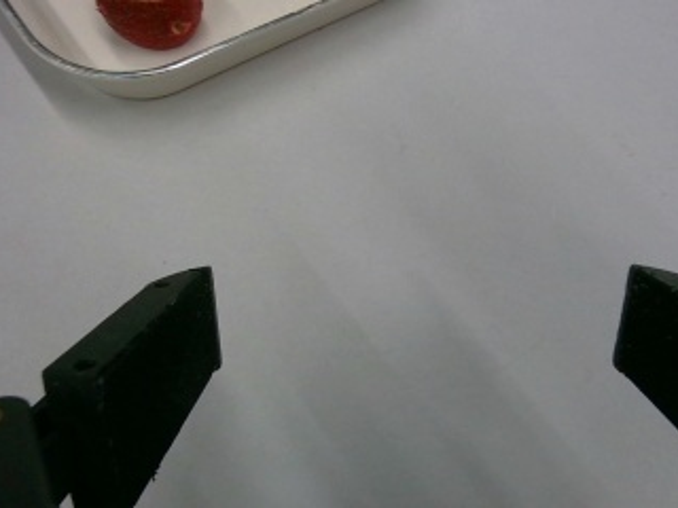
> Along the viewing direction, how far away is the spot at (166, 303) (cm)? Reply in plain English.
The distance from the camera to the spot at (166, 303) is 7.7 cm.
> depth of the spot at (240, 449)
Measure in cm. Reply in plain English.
In this image, the depth of the spot at (240, 449) is roughly 12.0 cm.
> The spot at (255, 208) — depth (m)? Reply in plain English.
In this image, the depth of the spot at (255, 208) is roughly 0.144 m.
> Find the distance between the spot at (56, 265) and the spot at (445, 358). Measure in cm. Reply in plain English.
Taking depth into account, the spot at (56, 265) and the spot at (445, 358) are 11.2 cm apart.
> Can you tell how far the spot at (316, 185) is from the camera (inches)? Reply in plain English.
The camera is separated from the spot at (316, 185) by 5.9 in.
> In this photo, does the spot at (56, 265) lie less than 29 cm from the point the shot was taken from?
Yes.
